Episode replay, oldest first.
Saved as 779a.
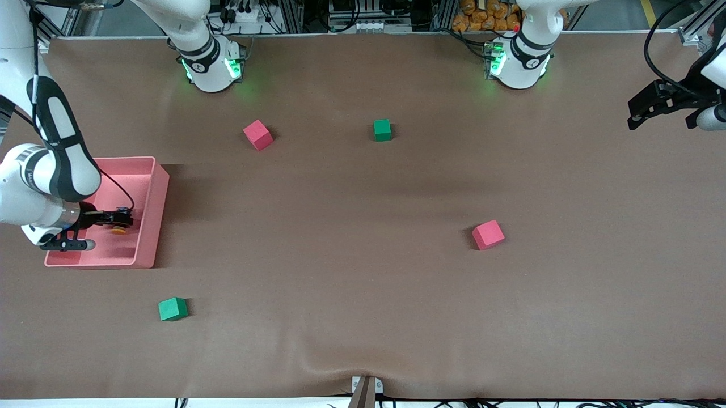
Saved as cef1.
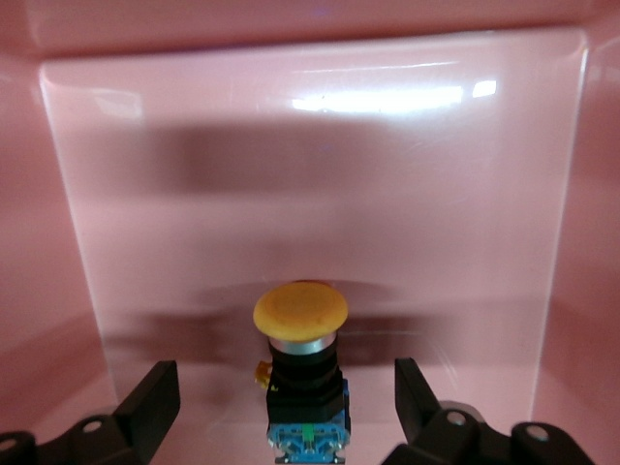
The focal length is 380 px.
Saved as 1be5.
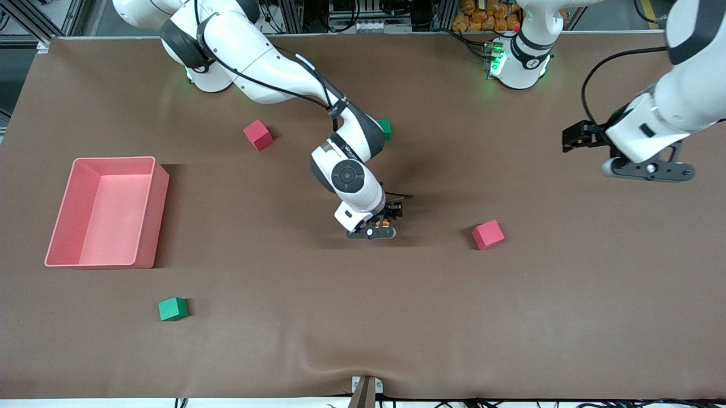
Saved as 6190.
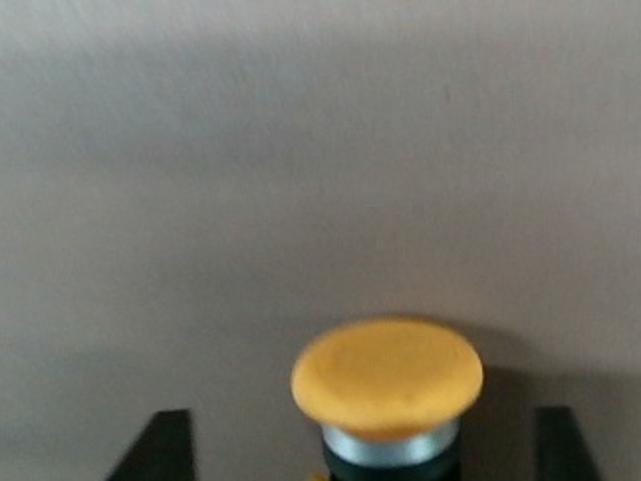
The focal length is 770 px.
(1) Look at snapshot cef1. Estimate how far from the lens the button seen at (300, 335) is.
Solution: Its depth is about 14.6 centimeters.
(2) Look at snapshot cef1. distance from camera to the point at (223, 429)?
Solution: Its depth is about 20.1 centimeters.
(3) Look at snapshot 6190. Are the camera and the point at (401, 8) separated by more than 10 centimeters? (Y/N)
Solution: Y.
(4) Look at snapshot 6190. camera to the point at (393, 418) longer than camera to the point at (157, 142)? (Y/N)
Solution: N.
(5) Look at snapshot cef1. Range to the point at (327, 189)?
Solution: Its depth is about 16.0 centimeters.
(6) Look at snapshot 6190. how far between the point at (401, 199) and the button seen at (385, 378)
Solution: Estimated: 3.9 centimeters.
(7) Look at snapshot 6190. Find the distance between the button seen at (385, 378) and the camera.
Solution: 15.6 centimeters, roughly.
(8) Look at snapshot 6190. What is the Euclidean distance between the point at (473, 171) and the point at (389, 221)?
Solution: Around 2.2 centimeters.
